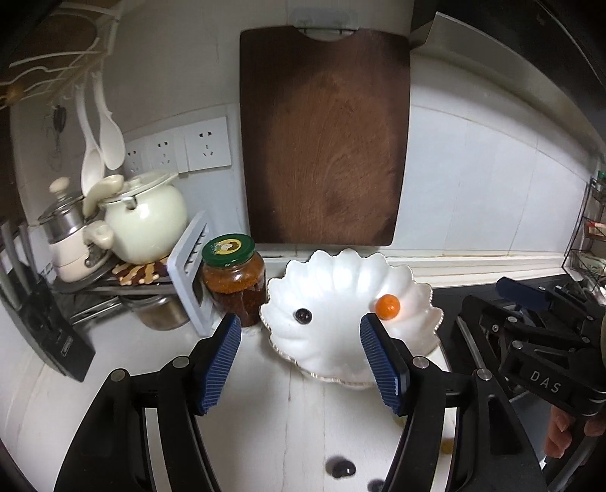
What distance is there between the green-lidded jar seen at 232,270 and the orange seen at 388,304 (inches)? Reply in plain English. Close to 10.2 inches.
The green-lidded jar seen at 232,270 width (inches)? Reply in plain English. It measures about 3.7 inches.
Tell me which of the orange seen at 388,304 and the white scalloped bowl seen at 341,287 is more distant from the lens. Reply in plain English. The white scalloped bowl is the more distant one.
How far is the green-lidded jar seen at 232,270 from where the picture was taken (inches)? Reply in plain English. Roughly 12.8 inches.
